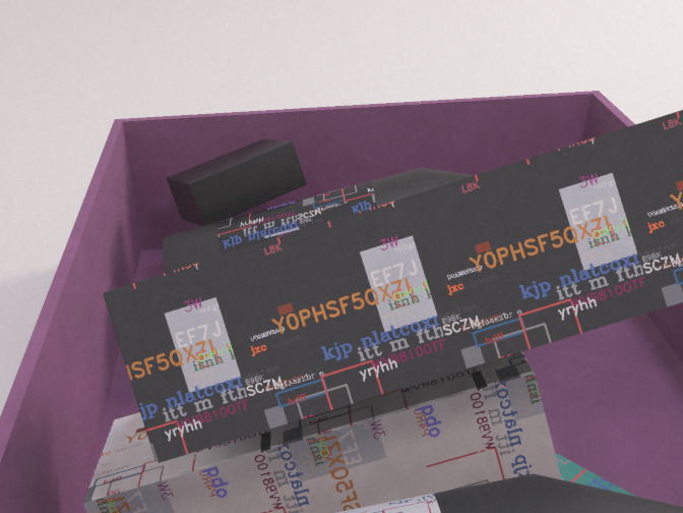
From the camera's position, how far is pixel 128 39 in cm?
142.6

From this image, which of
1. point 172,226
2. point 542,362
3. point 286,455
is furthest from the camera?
point 172,226

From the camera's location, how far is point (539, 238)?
31.2cm

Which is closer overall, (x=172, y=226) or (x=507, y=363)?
(x=507, y=363)

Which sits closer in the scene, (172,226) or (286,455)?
(286,455)

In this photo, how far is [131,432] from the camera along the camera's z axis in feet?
1.45

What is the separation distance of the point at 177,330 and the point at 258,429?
4.4 cm

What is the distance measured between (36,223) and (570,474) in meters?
0.56

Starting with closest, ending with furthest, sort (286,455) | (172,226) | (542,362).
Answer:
1. (286,455)
2. (542,362)
3. (172,226)

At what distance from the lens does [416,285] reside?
0.31 meters

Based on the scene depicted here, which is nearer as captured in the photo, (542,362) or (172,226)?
(542,362)

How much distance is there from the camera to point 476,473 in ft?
1.31

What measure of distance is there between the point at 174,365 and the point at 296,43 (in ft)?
3.67

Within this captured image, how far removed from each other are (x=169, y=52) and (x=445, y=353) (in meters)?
1.13

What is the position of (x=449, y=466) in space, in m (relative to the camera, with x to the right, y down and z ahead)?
(0.047, 0.091, 0.397)

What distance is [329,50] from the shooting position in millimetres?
1333

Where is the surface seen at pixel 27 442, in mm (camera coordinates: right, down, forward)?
(-142, 84, 408)

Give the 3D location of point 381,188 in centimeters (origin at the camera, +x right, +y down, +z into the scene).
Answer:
(2.7, -4.6, 61.5)

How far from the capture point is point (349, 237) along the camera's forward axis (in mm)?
313

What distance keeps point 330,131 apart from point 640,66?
63.7 centimetres

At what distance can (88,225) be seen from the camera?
0.57 m

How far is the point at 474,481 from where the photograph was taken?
400 millimetres

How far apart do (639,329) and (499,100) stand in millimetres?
220
